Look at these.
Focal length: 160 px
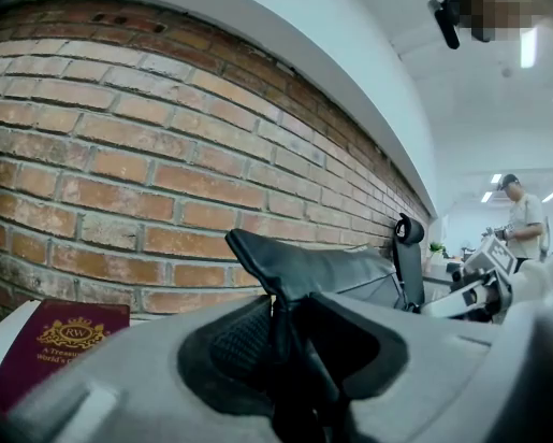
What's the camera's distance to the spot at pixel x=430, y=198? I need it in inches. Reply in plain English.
I'd estimate 43.3 in.
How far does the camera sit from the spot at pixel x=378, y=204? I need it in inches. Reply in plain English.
Somewhere near 28.1 in.
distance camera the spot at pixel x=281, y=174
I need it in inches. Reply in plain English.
Its depth is about 15.7 in.
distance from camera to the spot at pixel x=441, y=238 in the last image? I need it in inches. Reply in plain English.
Close to 66.2 in.
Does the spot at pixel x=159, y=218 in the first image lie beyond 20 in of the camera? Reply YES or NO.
NO
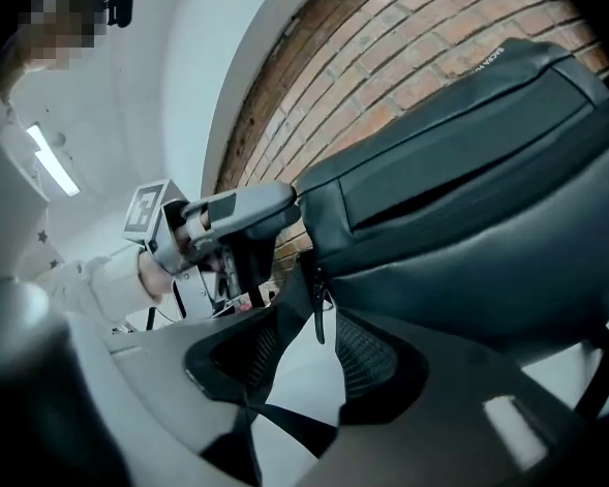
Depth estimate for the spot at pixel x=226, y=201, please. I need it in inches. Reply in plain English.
About 5.0 in.
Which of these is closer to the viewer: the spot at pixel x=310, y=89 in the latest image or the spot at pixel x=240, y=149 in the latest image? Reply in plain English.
The closer one is the spot at pixel x=310, y=89 in the latest image.
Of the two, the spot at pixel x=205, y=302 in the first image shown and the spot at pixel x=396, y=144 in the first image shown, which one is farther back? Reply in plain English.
The farther one is the spot at pixel x=396, y=144 in the first image shown.
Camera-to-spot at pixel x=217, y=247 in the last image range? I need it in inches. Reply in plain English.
Roughly 6.1 in.
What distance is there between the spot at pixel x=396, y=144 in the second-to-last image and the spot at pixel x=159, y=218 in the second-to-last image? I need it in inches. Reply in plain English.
Straight line: 35.4 in.
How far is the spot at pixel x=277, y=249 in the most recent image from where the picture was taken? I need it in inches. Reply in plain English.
About 30.5 in from the camera.
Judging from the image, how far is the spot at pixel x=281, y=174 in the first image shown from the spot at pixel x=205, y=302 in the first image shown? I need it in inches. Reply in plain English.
The distance is about 13.4 in.
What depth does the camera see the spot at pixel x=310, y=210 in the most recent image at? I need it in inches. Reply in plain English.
5.9 in, roughly.
